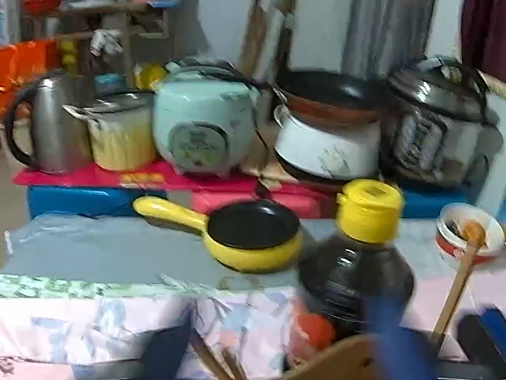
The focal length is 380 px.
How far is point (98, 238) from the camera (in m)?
0.579
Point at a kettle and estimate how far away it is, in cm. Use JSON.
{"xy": [59, 137], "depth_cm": 70.1}
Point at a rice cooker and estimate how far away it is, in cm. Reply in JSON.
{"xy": [201, 114], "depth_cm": 67.9}
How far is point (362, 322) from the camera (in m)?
0.202
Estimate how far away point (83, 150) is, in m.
0.754
